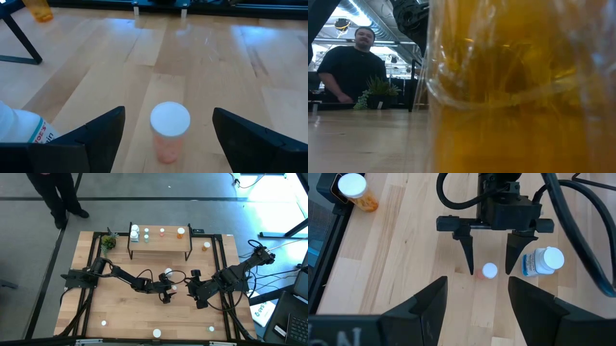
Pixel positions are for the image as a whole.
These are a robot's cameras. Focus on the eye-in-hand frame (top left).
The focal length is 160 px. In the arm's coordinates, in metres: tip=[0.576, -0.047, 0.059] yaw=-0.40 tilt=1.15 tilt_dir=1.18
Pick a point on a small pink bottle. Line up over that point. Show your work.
Small pink bottle: pixel (168, 130)
Going straight down, the gripper lands at: (169, 115)
Gap right in the image ≈ -0.002 m
Gap up in the image ≈ -0.014 m
Image right, in the arm's axes = (cos(yaw), sin(yaw)) = (cos(-0.40), sin(-0.40)) = (0.921, -0.389)
Image up, in the arm's axes = (-sin(yaw), cos(yaw)) = (0.389, 0.921)
Move = gap right × image right + gap up × image up = -0.002 × (0.921, -0.389) + (-0.014) × (0.389, 0.921) = (-0.007, -0.012) m
New position = tip + move = (0.576, -0.047) + (-0.007, -0.012) = (0.569, -0.059) m
Distance to move = √((-0.007)² + (-0.012)²) = 0.014 m
Lined up before the move (within 0.02 m)? 0.014 < 0.02, so yes
